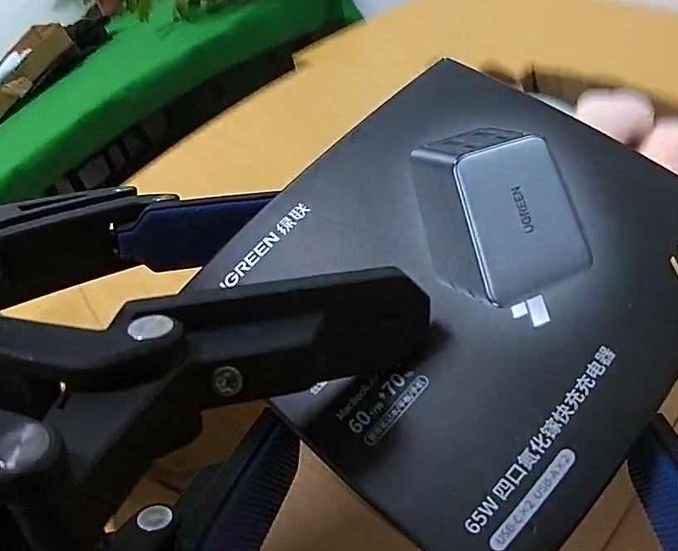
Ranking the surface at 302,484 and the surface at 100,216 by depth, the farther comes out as the surface at 302,484.
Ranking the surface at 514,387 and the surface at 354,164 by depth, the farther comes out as the surface at 354,164.
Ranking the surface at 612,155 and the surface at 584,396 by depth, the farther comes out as the surface at 612,155.
